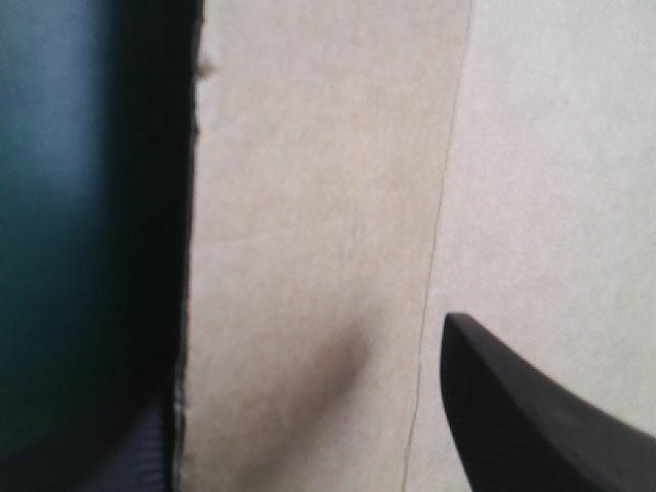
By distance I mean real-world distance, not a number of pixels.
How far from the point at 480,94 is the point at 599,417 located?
0.098 meters

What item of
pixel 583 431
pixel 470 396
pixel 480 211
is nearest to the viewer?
pixel 583 431

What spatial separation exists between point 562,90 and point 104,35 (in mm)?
141

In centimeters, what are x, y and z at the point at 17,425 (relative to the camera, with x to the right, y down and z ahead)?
(-5.9, 4.0, 9.9)

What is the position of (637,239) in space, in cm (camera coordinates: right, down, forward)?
(13.7, 0.8, 22.4)

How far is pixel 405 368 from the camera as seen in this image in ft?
0.510

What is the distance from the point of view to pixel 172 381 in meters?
0.090

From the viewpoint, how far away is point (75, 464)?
2.54 inches

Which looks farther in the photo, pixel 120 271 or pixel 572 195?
pixel 572 195

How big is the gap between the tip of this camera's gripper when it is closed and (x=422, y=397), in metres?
0.064

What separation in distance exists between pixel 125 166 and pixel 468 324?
7.7 cm

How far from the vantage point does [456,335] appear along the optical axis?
10.6 centimetres

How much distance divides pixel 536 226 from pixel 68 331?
0.150 meters

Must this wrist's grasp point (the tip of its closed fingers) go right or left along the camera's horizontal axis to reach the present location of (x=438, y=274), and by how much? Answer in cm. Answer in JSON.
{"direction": "right", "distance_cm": 3.4}

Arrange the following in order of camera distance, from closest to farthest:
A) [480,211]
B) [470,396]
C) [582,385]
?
[470,396] → [480,211] → [582,385]

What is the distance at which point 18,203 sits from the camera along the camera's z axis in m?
0.092

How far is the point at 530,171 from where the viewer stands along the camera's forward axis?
170mm

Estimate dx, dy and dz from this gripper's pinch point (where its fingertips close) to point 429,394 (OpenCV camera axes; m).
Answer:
(0.034, 0.027, 0.051)

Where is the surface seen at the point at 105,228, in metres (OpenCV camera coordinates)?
(-0.043, 0.001, 0.099)

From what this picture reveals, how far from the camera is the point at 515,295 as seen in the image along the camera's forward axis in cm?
18.4

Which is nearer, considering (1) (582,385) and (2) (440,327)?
(2) (440,327)

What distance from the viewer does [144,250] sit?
0.340 ft

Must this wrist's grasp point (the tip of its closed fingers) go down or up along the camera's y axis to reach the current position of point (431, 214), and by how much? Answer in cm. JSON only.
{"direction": "up", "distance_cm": 3.3}

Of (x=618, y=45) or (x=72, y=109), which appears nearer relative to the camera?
(x=72, y=109)

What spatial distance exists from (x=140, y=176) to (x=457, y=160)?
0.091 metres

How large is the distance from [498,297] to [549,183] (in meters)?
0.044

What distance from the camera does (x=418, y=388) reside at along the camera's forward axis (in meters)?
0.166
